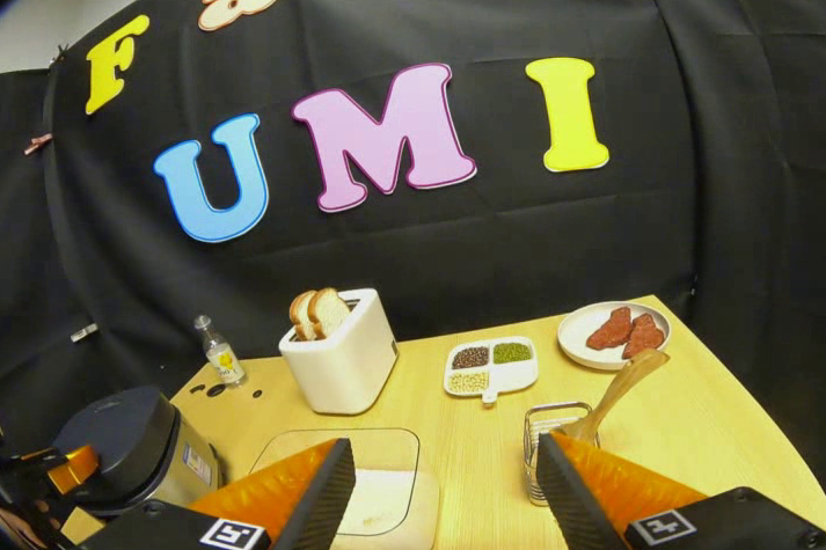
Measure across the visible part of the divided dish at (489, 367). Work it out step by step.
True size: about 15.8 cm
Edge pixels: (443, 377), (538, 365)
Size in the image = sqrt((538 - 443)^2 + (377 - 365)^2) = 96 px
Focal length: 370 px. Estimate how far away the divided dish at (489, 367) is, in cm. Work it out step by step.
Distance = focal length * true size / size in the image = 370 * 15.8 / 96 = 60.9 cm
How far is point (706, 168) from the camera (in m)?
0.75
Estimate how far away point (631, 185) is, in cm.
79.3
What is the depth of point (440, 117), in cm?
71.7
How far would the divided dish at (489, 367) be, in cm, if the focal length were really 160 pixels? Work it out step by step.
Distance = focal length * true size / size in the image = 160 * 15.8 / 96 = 26.3 cm
